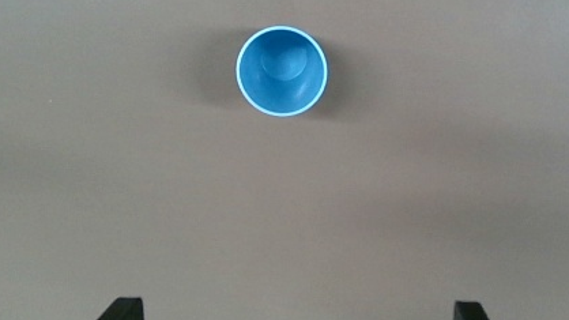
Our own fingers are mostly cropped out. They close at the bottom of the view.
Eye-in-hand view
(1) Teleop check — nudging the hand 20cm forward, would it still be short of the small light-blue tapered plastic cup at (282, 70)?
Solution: yes
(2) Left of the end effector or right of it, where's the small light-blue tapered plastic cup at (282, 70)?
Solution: left
